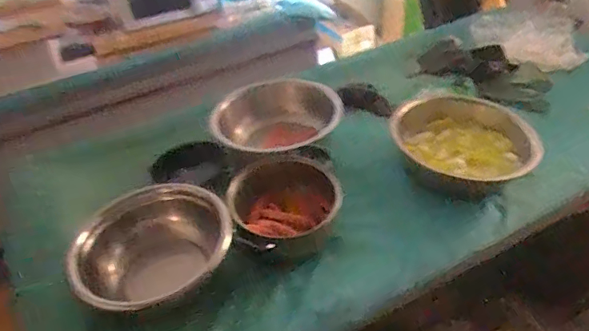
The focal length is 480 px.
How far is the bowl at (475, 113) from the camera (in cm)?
121.9
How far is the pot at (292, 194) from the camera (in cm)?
106.9
